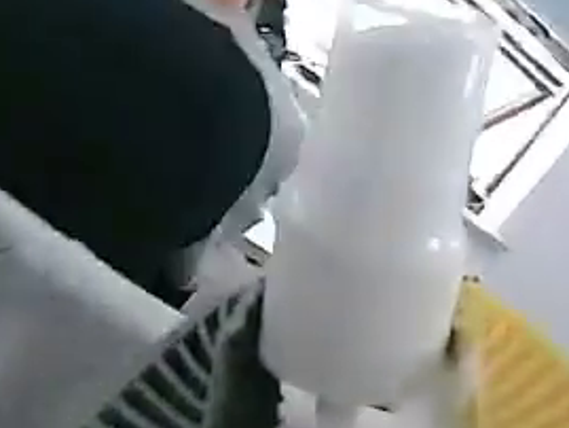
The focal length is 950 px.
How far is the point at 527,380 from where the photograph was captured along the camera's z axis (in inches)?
4.29

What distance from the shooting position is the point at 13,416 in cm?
53.1

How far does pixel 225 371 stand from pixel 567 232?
302.5cm

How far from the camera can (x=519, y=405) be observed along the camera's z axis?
4.14 inches

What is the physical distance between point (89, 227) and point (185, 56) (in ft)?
0.603

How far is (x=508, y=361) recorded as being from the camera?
112 mm

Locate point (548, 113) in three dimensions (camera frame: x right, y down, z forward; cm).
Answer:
(80.6, -30.2, 284.3)

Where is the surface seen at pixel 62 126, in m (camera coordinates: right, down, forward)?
(-0.201, -0.081, 0.890)

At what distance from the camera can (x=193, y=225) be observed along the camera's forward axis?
0.942m

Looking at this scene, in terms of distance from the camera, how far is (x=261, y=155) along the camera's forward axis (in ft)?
3.056

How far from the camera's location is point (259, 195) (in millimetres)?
966

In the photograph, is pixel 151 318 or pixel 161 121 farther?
pixel 161 121

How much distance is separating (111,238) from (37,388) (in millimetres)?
417

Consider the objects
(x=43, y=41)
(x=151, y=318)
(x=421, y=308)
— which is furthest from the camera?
(x=43, y=41)

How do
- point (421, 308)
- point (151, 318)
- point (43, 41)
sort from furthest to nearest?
point (43, 41)
point (151, 318)
point (421, 308)

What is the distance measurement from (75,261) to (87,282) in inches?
0.49

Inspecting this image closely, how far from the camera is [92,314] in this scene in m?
0.504

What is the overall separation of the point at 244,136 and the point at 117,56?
0.454ft

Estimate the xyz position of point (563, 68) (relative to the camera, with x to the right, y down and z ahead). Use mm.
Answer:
(835, -430, 2773)

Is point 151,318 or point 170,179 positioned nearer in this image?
point 151,318

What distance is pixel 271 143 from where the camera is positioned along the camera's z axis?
3.104 ft
